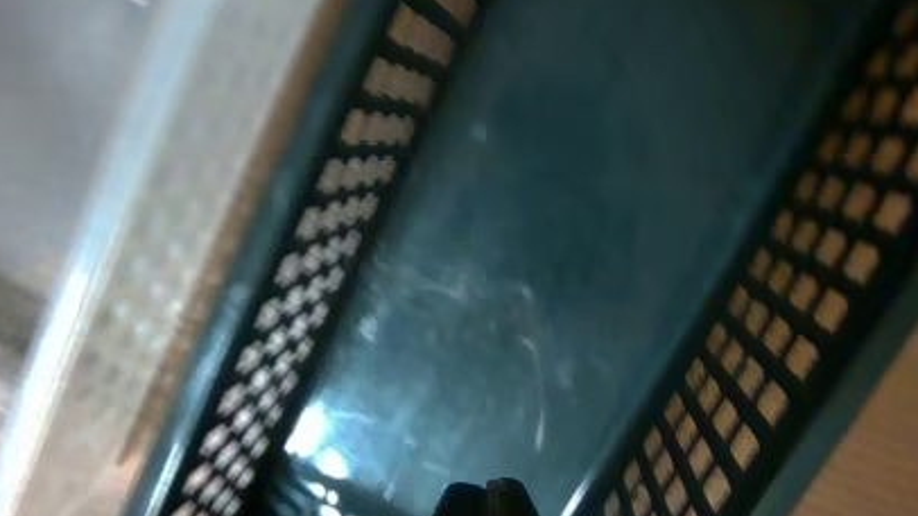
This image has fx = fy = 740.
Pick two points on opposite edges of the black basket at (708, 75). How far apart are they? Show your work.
True size ≈ 12.7 cm
Opposite edges: (302, 123), (876, 378)
Apparent size = √((876 - 302)² + (378 - 123)²) = 628 px
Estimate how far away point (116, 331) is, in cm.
25.4
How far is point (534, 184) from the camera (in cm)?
22.6
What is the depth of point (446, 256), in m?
0.232
